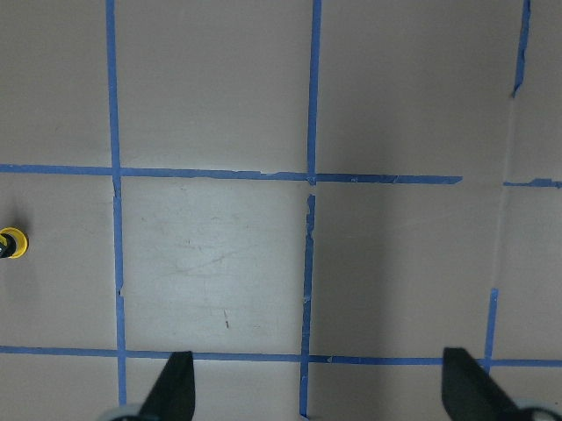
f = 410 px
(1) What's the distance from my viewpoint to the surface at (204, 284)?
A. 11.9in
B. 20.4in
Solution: B
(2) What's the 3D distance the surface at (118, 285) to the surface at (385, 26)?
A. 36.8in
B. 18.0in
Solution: B
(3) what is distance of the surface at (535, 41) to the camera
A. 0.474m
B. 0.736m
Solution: A
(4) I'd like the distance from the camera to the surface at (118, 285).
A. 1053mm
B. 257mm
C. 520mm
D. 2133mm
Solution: C
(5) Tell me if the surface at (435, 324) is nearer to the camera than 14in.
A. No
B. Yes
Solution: A
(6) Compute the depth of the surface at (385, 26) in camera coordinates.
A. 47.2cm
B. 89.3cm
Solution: A
